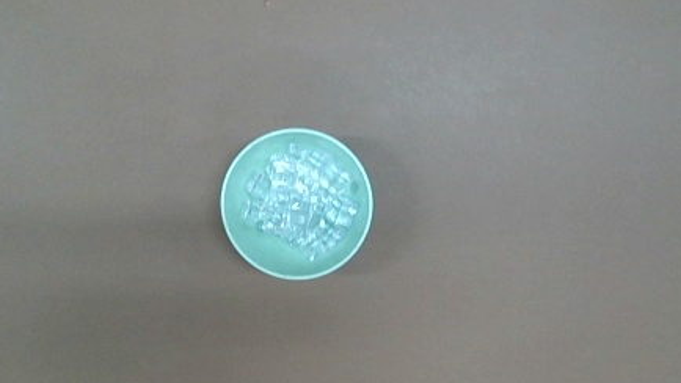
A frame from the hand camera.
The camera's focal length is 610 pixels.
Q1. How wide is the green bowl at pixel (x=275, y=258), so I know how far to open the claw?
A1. ~13.6 cm

